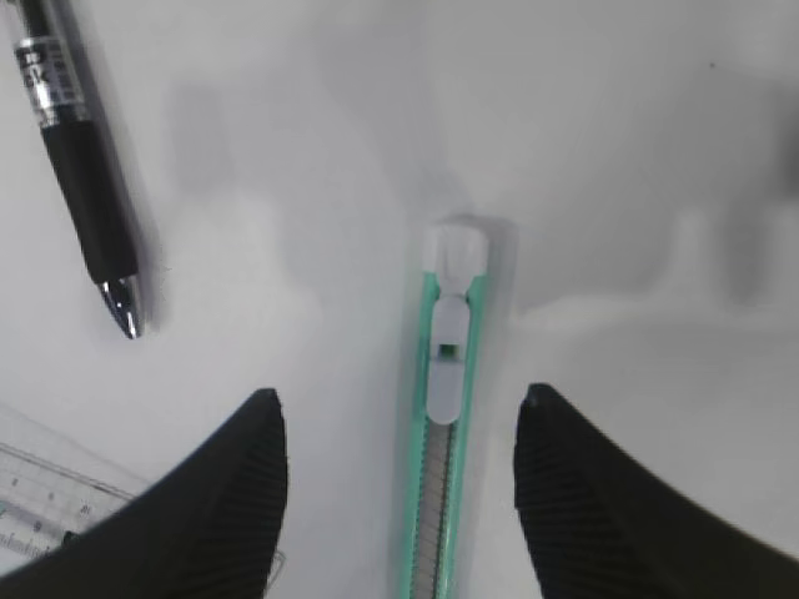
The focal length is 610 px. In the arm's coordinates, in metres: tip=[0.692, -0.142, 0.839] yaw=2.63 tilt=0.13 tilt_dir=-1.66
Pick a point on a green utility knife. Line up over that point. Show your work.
Green utility knife: pixel (456, 252)
Where the gripper would land: (401, 321)
Error right in the picture ≈ 0.014 m
Error up in the picture ≈ 0.022 m
Picture right, in the arm's axes = (cos(yaw), sin(yaw)) = (cos(2.63), sin(2.63)) = (-0.872, 0.490)
Picture up, in the arm's axes = (-sin(yaw), cos(yaw)) = (-0.490, -0.872)
Move = error right × picture right + error up × picture up = 0.014 × (-0.872, 0.490) + 0.022 × (-0.490, -0.872) = (-0.023, -0.012) m
Goal = tip + move = (0.692, -0.142) + (-0.023, -0.012) = (0.669, -0.154) m
Distance to move = √((-0.023)² + (-0.012)²) = 0.026 m
Lined up already (within 0.02 m)? 0.026 ≥ 0.02, so no
